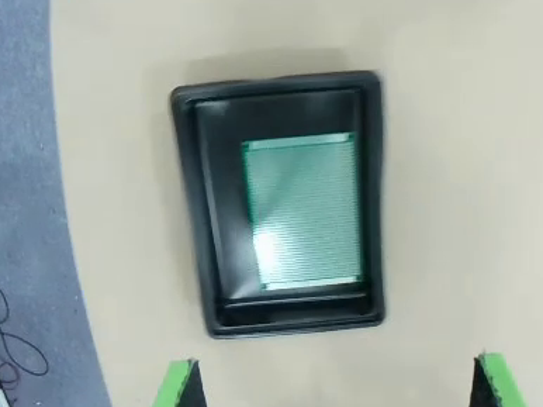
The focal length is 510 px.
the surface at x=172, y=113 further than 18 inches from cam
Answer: No
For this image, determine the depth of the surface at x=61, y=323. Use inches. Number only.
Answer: 57.7
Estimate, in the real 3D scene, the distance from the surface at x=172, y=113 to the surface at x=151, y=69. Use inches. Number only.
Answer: 1.8
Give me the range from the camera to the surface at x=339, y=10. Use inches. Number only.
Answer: 12.9
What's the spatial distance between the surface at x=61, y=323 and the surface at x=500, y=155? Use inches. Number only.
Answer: 56.9
